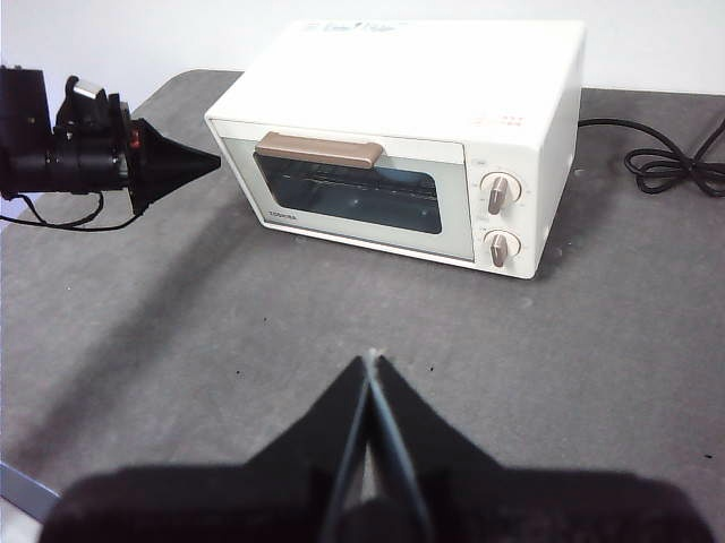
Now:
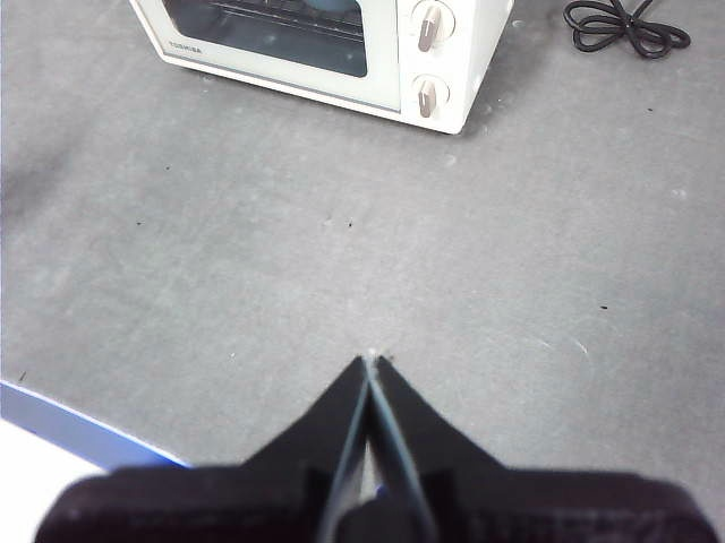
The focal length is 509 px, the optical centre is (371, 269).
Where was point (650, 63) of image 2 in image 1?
[719, 201]
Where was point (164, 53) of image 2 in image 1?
[265, 220]
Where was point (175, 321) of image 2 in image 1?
hidden
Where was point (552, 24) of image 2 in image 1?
[614, 170]
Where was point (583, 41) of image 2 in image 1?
[647, 184]
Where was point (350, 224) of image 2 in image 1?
[432, 368]
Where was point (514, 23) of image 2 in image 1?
[577, 172]
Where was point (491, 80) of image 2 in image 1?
[558, 226]
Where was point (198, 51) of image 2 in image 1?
[293, 218]
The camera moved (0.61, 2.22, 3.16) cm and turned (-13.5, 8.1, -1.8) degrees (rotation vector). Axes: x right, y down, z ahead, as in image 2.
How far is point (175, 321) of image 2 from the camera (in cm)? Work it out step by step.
In image 1: hidden, so can't triangulate
Depth ≈ 47.8 cm
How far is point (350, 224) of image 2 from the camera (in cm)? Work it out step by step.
In image 1: (432, 368)
Lens distortion: small
With the camera's turn undone = (432, 368) rotated by (13.5, -8.1, 1.8) degrees = (358, 247)
Shift in y = 247 - 224 = 23 px
Pixels from centre = 247 - 269 = -22 px
Depth = (focal length · move down - pixels from centre · move ahead) / shift = (509 · 2.22 - (-22) · 3.16) / 23 = (1129.98 - (-69.52)) / 23 = 1199.5 / 23 = 52.2 cm
